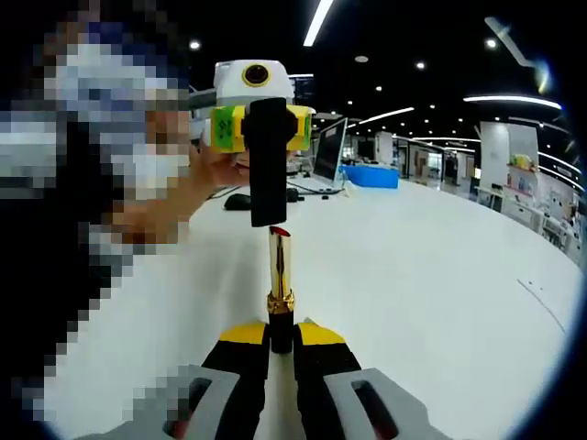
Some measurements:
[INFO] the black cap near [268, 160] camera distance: 7.4 centimeters
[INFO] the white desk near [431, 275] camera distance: 18.2 centimeters
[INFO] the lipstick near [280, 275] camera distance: 9.7 centimeters
